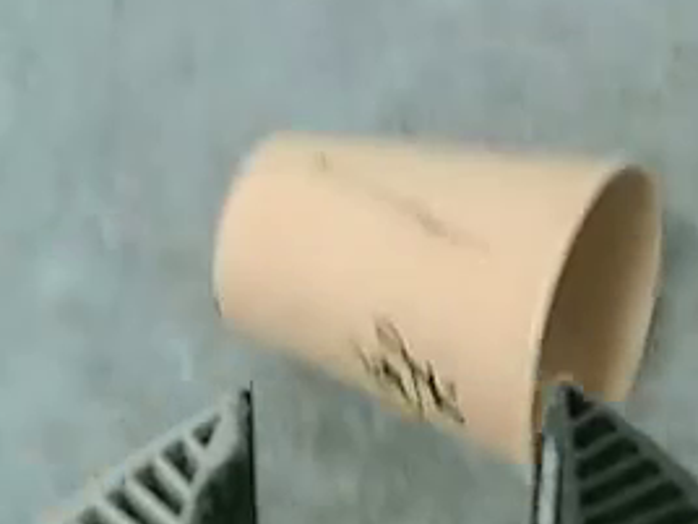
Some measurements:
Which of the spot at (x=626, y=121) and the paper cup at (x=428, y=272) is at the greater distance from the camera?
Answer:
spot at (x=626, y=121)
